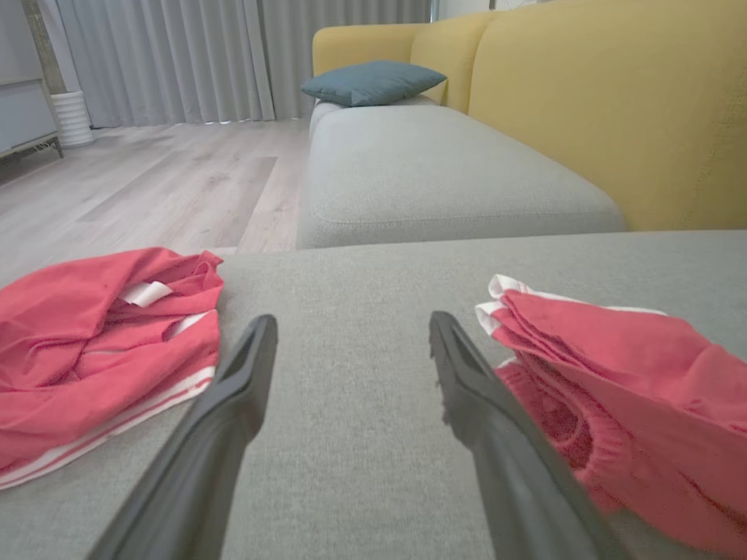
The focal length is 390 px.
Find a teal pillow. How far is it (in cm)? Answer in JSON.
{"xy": [377, 82], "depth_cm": 157.0}
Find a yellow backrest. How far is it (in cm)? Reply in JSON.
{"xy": [677, 89], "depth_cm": 57.6}
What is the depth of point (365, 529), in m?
0.189
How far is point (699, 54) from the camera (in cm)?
53.4
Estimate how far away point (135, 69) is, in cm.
328.3
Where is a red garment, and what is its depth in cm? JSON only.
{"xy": [56, 362], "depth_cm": 27.2}
